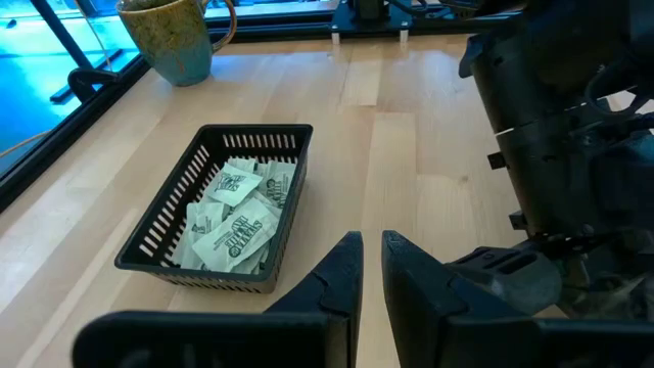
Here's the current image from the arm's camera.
depth reading for the olive mug at (175,38) ... 0.440 meters
depth reading for the spot at (336,342) ... 0.042 meters
depth reading for the spot at (242,225) ... 0.253 meters
